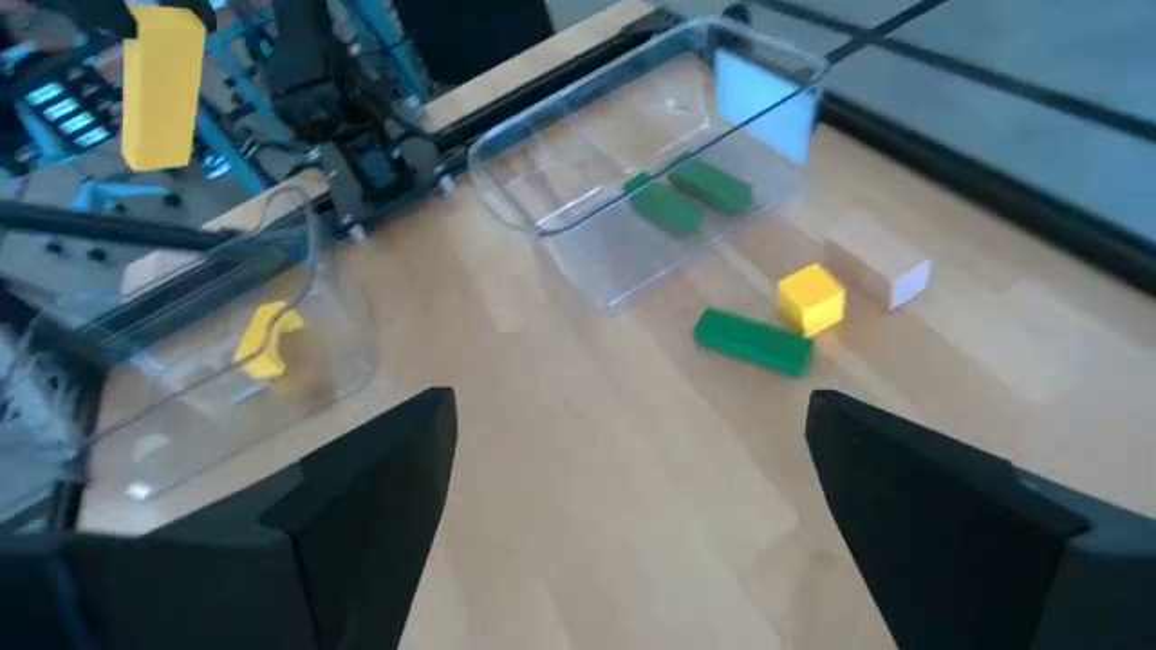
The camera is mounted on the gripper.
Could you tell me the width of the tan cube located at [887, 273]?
To fit around the tan cube located at [887, 273], the fingers should spread 4.2 centimetres.
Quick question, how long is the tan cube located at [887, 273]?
At its longest, the tan cube located at [887, 273] measures roughly 7.0 centimetres.
